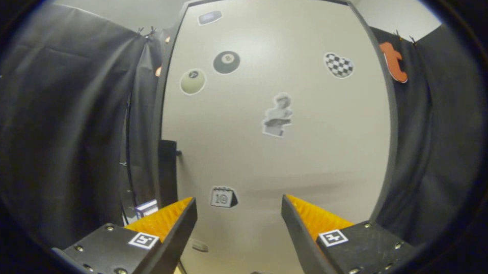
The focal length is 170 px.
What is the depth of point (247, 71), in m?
0.231
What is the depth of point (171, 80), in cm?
28.1
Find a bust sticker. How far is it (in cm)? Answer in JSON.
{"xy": [278, 115], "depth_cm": 21.6}
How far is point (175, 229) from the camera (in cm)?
8.8
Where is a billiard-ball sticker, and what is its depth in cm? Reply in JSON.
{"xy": [226, 62], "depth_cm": 24.3}
